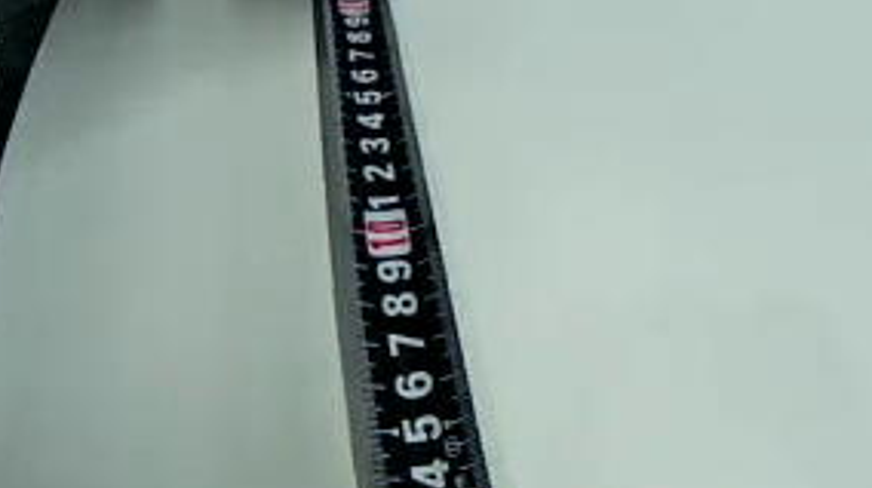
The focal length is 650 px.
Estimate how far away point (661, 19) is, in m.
0.211
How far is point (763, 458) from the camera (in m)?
0.138
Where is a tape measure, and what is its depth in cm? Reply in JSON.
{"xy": [419, 455], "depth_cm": 13.1}
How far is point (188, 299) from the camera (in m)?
0.163
